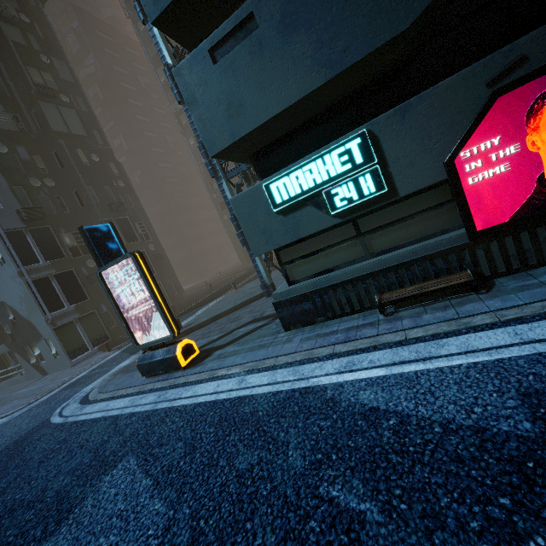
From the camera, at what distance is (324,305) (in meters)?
6.25

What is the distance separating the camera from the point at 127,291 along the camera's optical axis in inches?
431

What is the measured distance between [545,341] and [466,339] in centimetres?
79

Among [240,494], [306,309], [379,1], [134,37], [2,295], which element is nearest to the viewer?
[240,494]

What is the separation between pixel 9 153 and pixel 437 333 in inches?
937

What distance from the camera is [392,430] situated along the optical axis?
2887mm

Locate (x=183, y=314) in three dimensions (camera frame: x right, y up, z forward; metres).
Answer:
(-5.75, -2.67, 17.59)

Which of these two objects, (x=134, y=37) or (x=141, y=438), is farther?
(x=134, y=37)

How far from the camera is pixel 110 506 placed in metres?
3.58

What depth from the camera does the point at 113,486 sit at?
12.9 feet

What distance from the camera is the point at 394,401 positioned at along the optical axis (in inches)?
128

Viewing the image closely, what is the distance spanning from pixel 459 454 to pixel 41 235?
71.6 ft

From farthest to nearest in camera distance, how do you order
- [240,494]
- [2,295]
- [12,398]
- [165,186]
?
[165,186] > [2,295] > [12,398] > [240,494]

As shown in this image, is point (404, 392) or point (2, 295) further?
point (2, 295)

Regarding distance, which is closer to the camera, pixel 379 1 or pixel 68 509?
pixel 68 509

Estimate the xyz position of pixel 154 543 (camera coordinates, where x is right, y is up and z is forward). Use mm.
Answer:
(-1207, -2767, 2789)

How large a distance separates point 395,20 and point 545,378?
5506mm

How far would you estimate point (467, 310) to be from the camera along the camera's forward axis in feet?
14.2

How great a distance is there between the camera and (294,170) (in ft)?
18.3

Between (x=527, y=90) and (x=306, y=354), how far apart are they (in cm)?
553

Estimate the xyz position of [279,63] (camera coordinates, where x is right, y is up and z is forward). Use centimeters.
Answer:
(12, 401, 523)

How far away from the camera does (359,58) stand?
4.77 meters

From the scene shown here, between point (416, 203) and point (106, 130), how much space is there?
5961 cm
